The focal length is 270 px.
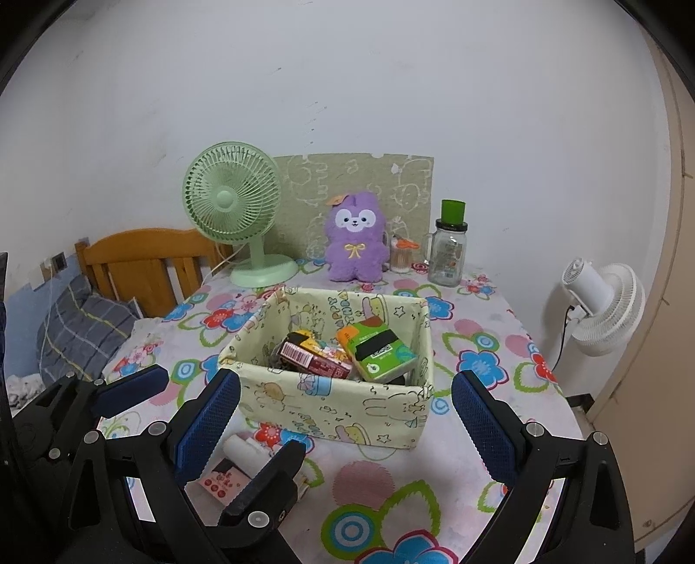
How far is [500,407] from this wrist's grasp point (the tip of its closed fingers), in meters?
0.074

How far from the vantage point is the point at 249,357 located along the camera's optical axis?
27.0 cm

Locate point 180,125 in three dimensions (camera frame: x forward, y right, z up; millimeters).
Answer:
(562, -493, 515)

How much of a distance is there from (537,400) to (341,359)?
0.270 metres

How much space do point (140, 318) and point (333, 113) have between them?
97.6 cm

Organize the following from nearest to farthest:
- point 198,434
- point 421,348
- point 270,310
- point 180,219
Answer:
point 198,434 < point 421,348 < point 270,310 < point 180,219

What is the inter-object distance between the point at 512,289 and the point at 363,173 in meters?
0.542

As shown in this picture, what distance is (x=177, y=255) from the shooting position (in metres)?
0.736

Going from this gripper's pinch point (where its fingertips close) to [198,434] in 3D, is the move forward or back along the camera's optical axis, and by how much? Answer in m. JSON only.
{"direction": "back", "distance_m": 0.060}

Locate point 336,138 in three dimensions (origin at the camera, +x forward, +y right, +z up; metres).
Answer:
(0.572, -0.022, 0.390)

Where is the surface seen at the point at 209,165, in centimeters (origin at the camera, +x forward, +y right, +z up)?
(41.7, -25.9, 25.2)

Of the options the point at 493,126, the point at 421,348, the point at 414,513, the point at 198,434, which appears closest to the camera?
the point at 198,434

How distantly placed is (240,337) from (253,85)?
663 millimetres

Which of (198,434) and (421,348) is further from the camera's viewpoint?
(421,348)

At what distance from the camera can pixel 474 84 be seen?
447 millimetres

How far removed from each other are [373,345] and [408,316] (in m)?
0.087

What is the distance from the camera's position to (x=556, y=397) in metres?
0.264

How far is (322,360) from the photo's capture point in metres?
0.247

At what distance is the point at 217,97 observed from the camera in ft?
1.715

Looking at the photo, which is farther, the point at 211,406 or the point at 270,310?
the point at 270,310

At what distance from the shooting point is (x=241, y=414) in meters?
0.279

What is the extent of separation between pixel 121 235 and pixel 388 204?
37.25 inches

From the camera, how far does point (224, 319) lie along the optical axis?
0.463 m

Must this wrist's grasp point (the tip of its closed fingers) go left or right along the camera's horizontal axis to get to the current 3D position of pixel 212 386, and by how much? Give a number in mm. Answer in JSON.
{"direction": "left", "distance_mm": 53}

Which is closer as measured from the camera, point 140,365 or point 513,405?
point 513,405

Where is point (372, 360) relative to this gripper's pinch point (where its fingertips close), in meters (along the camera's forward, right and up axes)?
(0.118, 0.025, -0.023)

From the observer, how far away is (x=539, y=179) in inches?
20.94
